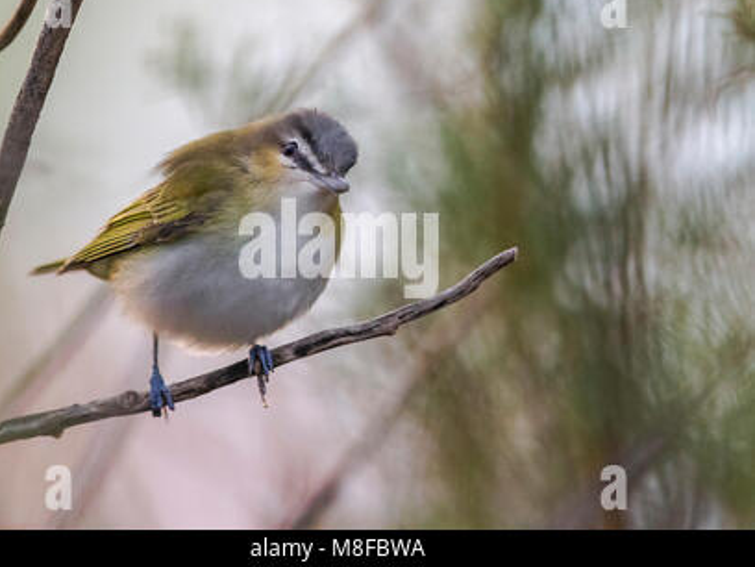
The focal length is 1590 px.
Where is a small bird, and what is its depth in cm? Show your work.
Position in the image: (208, 239)
Edges: (141, 321), (330, 117)
Span in pixels = sqrt((330 - 141)**2 + (321 - 117)**2) = 278 px
Physical span ~ 7.2 cm
Depth = focal length * physical span / span in pixels = 1590 * 7.2 / 278 = 41.2 cm
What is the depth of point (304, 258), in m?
0.399
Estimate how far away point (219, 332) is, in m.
0.408
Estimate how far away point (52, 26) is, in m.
0.298
